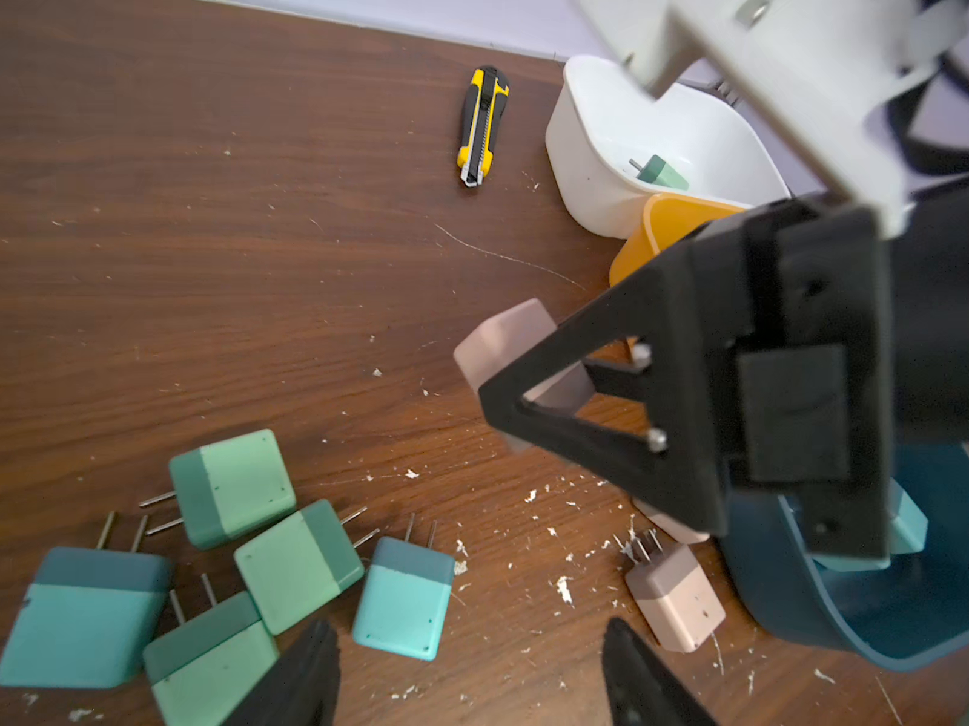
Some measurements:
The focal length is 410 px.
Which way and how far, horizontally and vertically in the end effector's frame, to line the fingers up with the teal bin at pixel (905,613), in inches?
12.7 right, 7.0 down
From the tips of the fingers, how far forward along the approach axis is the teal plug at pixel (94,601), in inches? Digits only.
1.8
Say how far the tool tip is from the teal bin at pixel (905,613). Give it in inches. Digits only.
15.4
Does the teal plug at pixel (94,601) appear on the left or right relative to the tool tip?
left
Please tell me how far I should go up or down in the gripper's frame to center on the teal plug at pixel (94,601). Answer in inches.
2.0 down
